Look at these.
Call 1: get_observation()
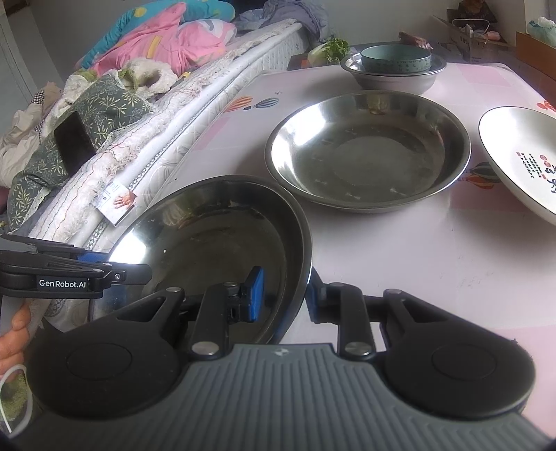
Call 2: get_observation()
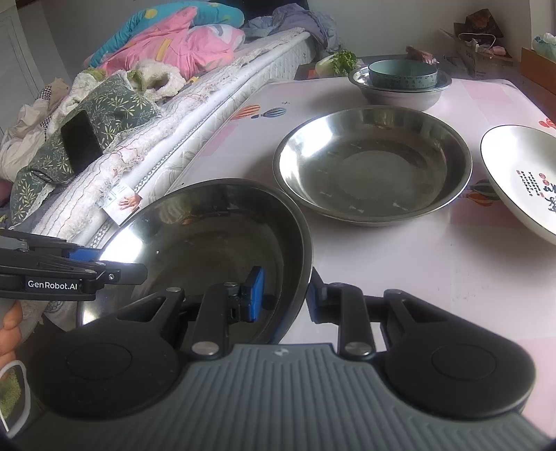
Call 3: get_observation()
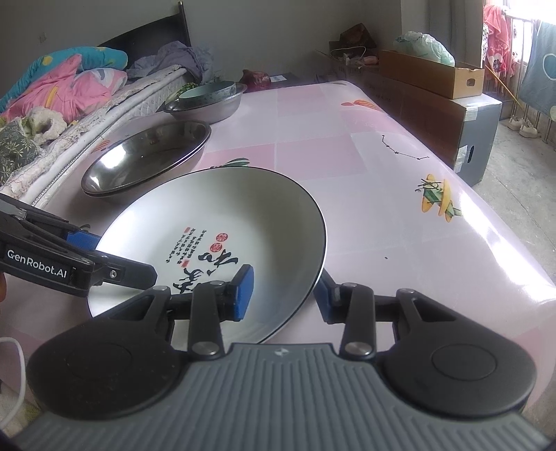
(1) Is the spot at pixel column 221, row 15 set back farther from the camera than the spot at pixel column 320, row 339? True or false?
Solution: True
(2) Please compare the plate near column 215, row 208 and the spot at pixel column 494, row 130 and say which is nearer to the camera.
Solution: The plate near column 215, row 208
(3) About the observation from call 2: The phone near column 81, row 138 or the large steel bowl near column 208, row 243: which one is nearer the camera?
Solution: The large steel bowl
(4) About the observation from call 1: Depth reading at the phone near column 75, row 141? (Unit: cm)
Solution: Approx. 40.6cm
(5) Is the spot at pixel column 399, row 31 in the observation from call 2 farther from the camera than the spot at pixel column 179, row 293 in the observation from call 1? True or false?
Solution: True
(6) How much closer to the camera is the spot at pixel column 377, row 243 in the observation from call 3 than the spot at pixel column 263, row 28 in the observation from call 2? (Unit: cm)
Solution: 105.8cm
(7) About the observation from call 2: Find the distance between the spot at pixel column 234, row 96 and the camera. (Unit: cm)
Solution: Approx. 68.0cm
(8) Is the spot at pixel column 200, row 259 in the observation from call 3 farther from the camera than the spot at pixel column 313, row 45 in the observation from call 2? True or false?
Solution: False
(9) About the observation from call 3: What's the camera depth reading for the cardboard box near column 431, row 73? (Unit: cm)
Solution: Approx. 72.0cm
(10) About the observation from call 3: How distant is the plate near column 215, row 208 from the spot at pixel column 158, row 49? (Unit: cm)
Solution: Approx. 197.6cm
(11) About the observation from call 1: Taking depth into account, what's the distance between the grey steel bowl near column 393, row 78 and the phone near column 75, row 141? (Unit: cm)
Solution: Approx. 59.6cm
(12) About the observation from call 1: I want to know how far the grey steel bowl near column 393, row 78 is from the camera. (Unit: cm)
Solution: Approx. 28.9cm
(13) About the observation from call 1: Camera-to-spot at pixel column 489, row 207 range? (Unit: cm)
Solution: Approx. 16.9cm
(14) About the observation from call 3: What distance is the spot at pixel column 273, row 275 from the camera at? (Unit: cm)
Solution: Approx. 16.0cm
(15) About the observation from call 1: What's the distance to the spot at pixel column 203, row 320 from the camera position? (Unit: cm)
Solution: Approx. 6.7cm
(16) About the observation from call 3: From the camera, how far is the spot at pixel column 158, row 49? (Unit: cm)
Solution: Approx. 151.8cm
